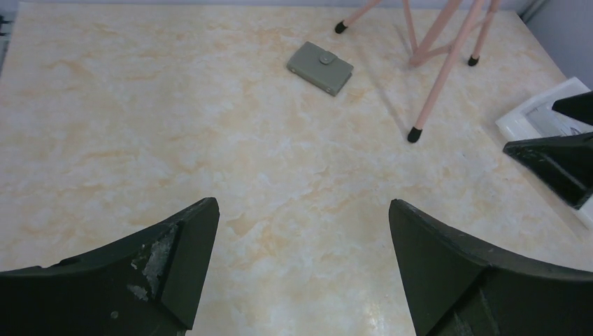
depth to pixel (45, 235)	37 cm.
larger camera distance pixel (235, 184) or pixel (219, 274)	Pixel (235, 184).
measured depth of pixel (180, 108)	48 cm.
